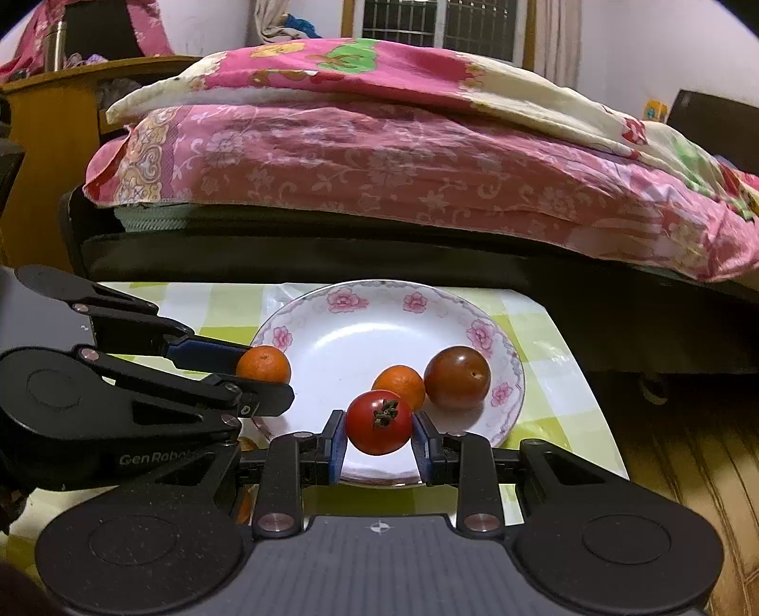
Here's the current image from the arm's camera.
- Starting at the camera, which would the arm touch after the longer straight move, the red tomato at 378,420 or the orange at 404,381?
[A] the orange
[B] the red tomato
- A
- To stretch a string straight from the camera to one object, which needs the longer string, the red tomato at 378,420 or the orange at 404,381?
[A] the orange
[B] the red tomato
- A
